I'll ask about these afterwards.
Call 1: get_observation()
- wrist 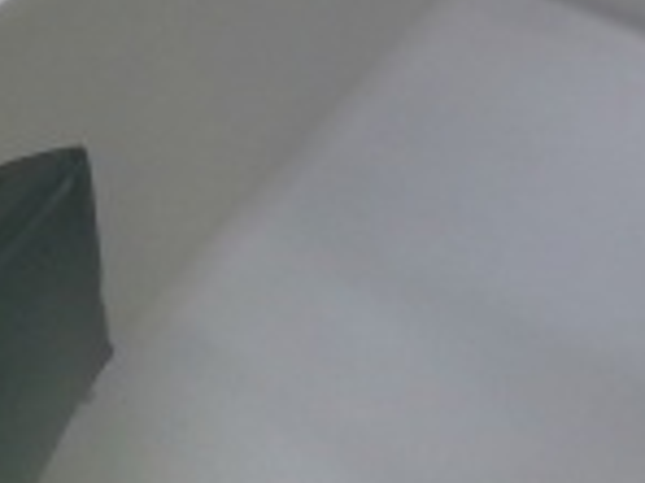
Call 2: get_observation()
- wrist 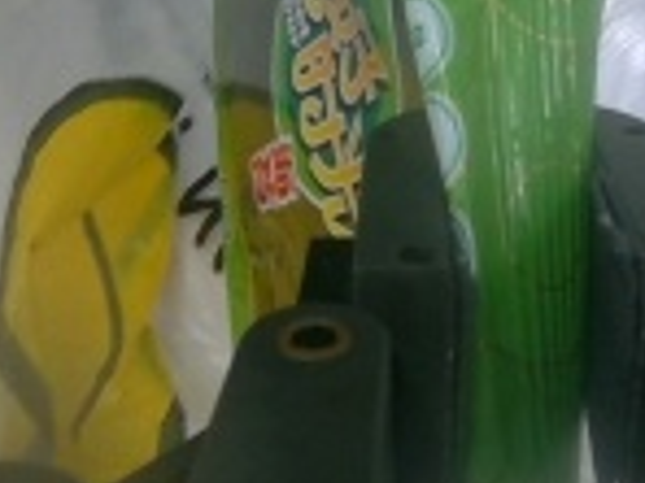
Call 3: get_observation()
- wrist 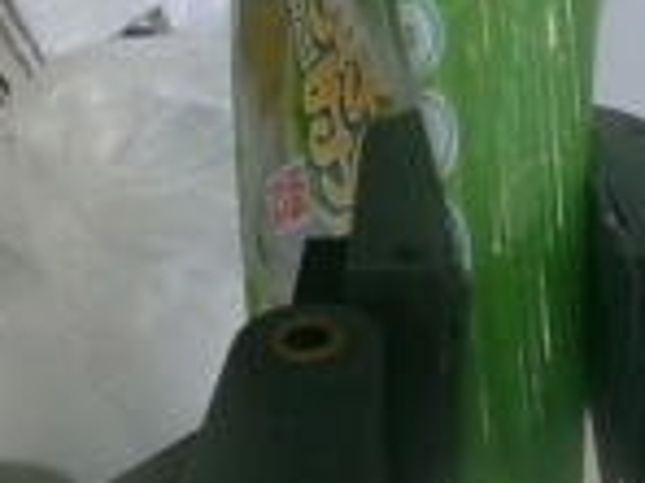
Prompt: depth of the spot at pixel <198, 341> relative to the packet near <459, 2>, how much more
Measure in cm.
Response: 24.7 cm

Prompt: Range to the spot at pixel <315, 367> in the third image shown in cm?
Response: 6.9 cm

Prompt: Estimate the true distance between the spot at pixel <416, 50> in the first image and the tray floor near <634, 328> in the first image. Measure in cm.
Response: 8.7 cm

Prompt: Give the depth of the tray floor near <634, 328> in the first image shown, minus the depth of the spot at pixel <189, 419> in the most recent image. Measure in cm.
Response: -14.3 cm

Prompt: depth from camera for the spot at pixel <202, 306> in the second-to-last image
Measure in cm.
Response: 22.5 cm

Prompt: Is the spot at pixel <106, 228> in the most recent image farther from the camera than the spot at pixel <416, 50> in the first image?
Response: yes

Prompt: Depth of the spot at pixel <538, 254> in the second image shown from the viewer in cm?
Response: 8.7 cm

